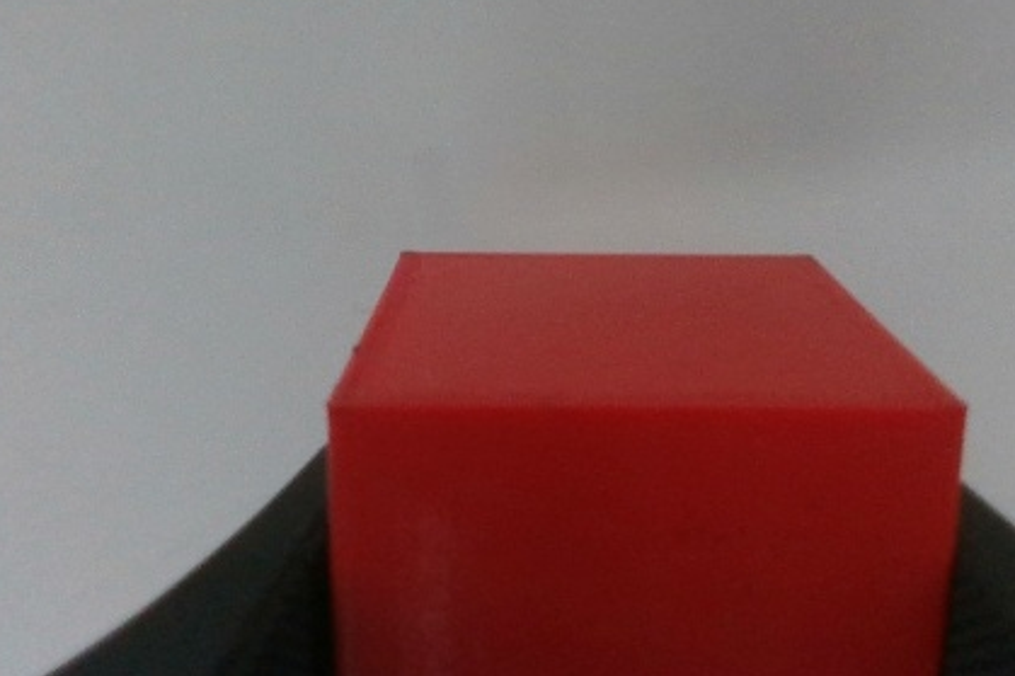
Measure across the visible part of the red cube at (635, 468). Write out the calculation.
Real size ≈ 5.2 cm
Edge pixels: (328, 468), (958, 468)
Size in the image = 958 − 328 = 630 px
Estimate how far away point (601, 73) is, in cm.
16.4
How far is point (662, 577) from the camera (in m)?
0.082
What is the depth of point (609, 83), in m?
0.164
